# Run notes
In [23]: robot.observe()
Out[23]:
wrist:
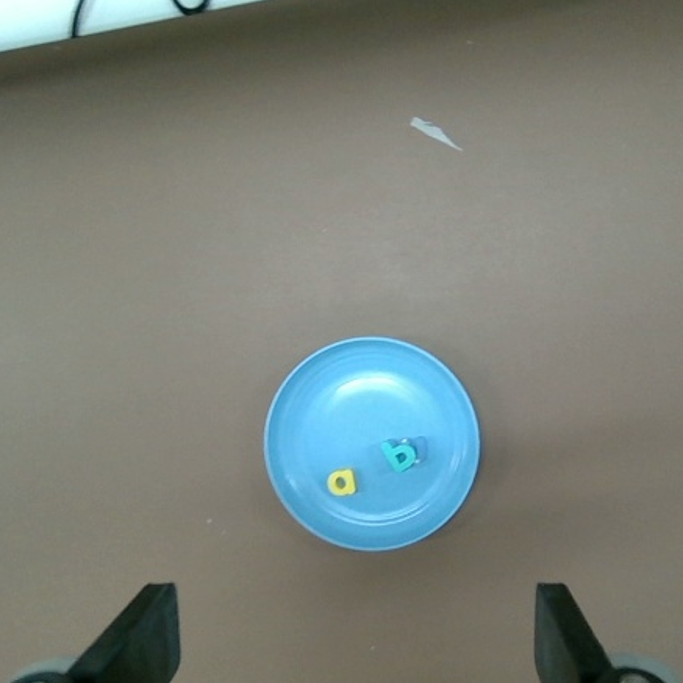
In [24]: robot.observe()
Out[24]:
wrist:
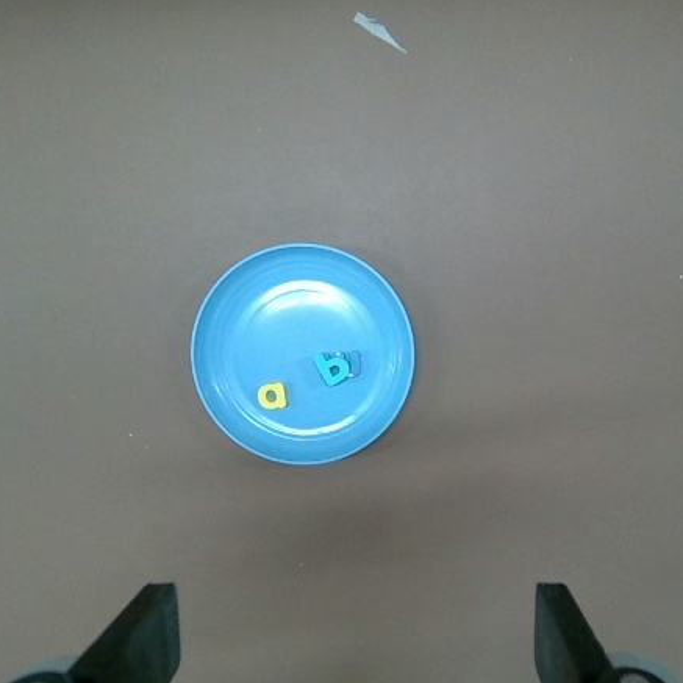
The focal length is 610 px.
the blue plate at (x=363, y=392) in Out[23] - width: 7.8 inches
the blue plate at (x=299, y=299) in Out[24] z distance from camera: 21.6 inches
